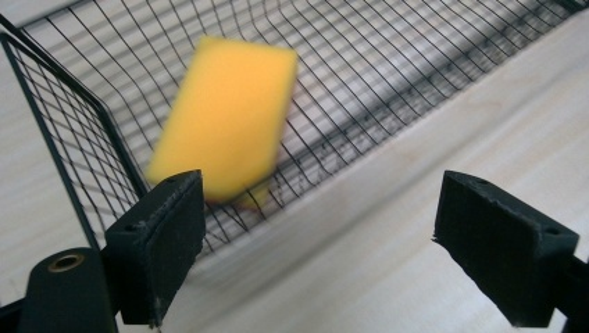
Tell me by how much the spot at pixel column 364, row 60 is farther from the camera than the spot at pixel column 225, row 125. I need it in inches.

2.0 inches.

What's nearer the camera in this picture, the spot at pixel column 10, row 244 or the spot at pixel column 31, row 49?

The spot at pixel column 31, row 49.

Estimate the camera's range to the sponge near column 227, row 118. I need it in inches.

7.3 inches.

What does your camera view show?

It shows a yellow sponge in a black wire basket on a pale wood-look surface, with my open gripper fingers in the foreground.

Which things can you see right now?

I can see a yellow sponge, a black wire basket, a light wood-look surface and my two black gripper fingers.

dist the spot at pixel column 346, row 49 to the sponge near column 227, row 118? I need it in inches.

4.6 inches.

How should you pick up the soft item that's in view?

Close the gripper gently on its sides and lift it straight up so it clears the wire.

